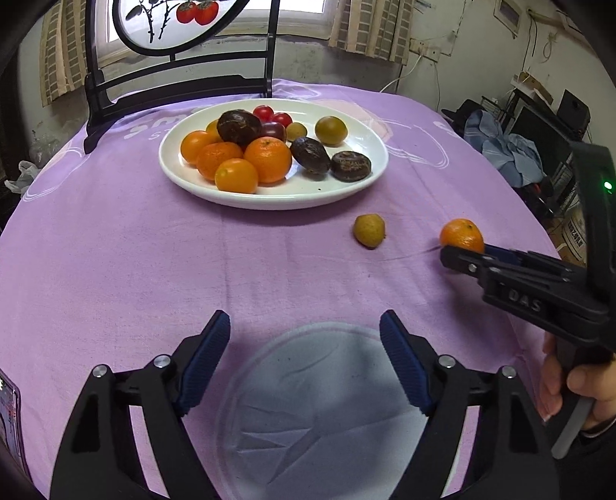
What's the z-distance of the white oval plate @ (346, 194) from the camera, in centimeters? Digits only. 18.0
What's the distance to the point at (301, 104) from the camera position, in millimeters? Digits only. 310
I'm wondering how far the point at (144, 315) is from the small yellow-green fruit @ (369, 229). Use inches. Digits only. 7.0
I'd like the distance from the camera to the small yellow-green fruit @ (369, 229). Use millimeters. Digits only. 180
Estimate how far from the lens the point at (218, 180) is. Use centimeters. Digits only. 16.7
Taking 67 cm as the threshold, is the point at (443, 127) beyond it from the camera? Nope
